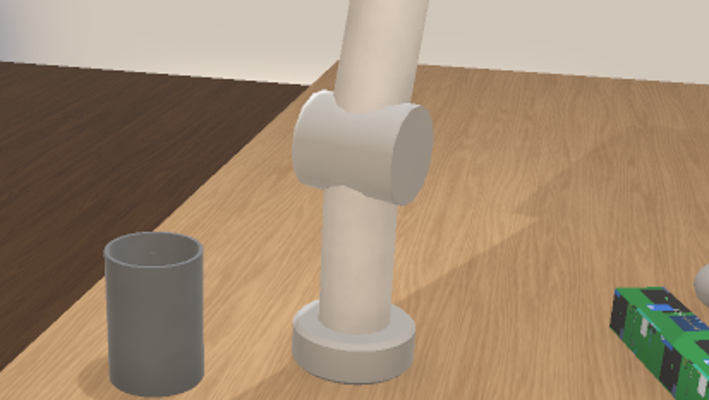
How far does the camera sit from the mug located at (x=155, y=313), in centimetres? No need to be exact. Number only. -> 75
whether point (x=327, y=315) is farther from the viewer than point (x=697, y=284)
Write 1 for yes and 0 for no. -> 0
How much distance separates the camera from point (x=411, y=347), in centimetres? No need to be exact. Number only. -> 83
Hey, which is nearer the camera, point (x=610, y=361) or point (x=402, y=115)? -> point (x=402, y=115)
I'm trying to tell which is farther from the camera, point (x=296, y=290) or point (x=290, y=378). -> point (x=296, y=290)
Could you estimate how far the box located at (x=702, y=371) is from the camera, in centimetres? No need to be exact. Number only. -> 78
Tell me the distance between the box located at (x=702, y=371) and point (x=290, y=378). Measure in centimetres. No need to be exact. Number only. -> 30
